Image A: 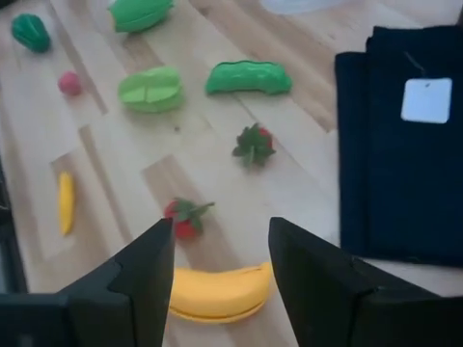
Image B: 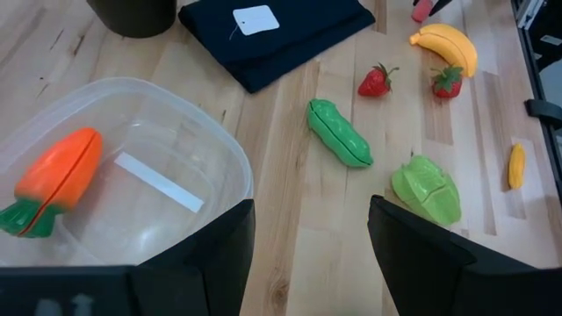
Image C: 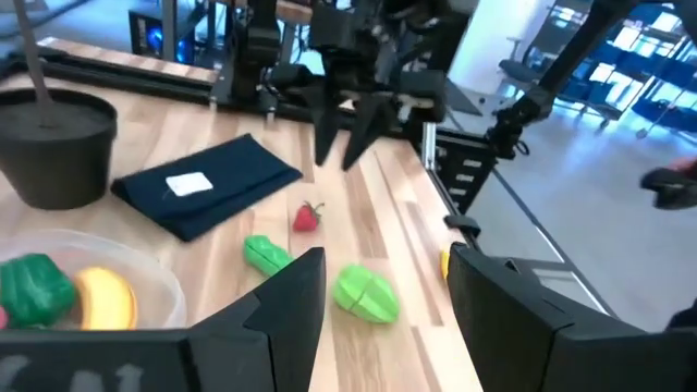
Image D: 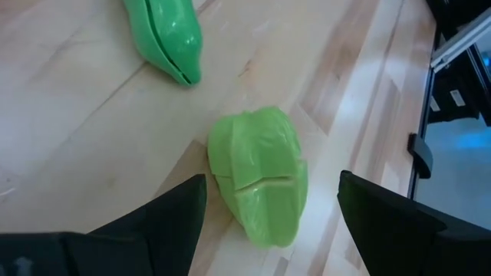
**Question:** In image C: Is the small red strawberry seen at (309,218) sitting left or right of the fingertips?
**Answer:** Left

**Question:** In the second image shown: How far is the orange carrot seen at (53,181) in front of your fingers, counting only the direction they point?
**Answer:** 8.8 centimeters

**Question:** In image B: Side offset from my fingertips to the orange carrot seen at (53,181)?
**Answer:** 17.6 centimeters to the left

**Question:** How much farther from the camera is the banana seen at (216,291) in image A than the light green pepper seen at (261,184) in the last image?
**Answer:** 11.1 centimeters

